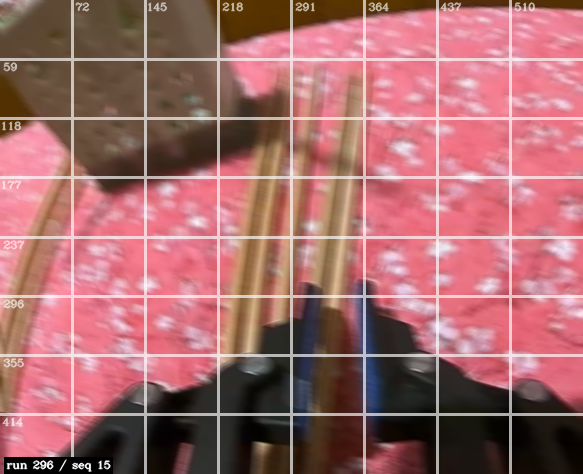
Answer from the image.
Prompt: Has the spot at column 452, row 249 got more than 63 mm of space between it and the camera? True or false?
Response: true

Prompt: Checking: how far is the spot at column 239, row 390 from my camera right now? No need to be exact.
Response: ~74 mm

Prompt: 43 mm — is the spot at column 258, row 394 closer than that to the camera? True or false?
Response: false

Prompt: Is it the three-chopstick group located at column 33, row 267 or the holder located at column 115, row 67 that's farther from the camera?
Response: the three-chopstick group

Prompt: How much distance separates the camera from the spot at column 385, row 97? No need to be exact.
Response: ~215 mm

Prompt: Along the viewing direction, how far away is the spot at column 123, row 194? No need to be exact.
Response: ~239 mm

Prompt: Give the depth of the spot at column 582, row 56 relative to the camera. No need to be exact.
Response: ~188 mm

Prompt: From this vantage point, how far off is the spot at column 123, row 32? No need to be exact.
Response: ~152 mm

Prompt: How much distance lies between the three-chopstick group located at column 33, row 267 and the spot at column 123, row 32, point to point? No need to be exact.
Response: ~189 mm

